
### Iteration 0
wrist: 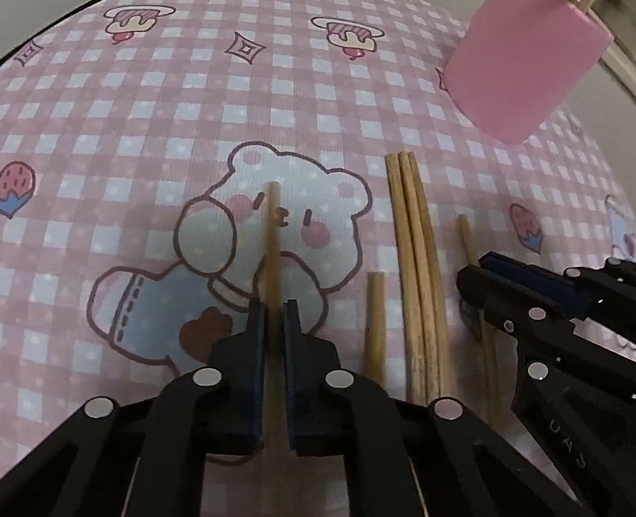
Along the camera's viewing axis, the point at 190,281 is 5.0 inches out.
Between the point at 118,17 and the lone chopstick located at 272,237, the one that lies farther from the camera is the point at 118,17.

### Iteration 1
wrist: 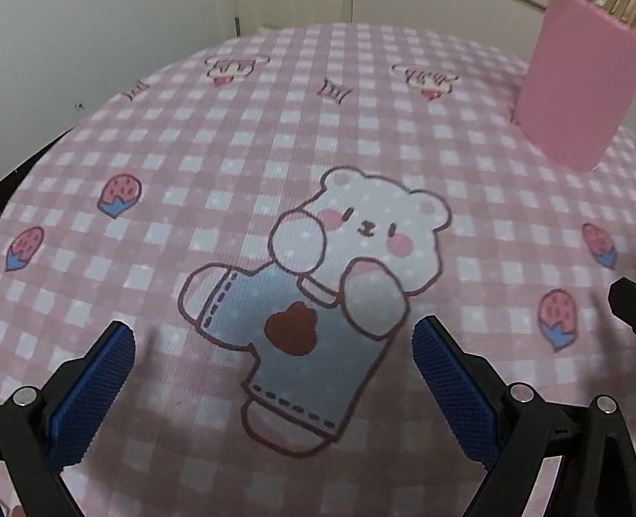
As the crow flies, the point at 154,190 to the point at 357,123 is 4.8 inches.
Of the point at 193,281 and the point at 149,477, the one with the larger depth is the point at 193,281.
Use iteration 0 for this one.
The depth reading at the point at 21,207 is 4.5 inches.
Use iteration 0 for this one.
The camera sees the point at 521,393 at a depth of 3.6 inches.

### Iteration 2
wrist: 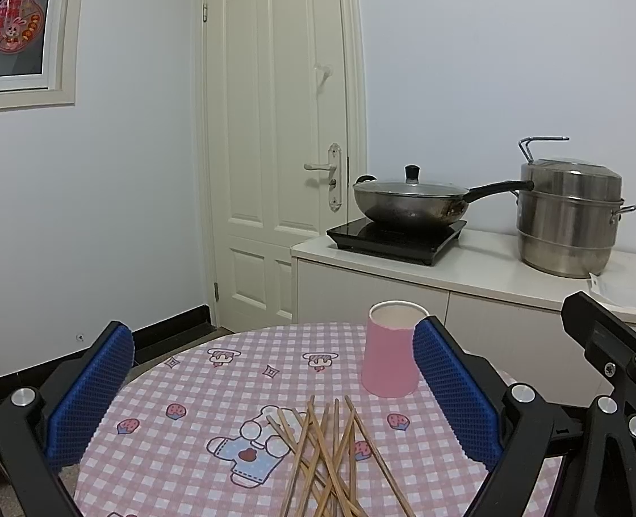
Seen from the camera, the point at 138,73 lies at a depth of 52.6 inches.
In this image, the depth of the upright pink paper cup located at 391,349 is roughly 16.3 inches.
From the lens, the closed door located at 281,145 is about 54.7 inches away.

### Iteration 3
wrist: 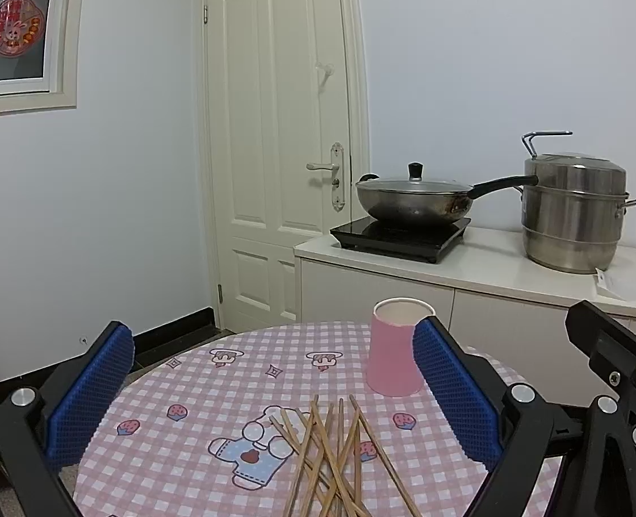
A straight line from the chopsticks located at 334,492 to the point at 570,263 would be 25.0 inches long.
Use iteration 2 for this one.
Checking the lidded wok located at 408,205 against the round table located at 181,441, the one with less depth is the round table.
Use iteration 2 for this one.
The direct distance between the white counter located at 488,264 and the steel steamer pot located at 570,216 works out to 8.5 inches.
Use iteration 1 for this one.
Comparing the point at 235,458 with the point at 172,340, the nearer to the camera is the point at 235,458.
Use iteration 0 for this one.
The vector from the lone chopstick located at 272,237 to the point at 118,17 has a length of 7.7 inches.
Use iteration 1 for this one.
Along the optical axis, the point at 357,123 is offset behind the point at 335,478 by 3.8 inches.
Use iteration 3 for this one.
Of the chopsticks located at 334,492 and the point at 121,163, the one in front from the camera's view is the chopsticks located at 334,492.
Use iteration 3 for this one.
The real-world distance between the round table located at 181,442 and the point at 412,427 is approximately 10.2 inches.
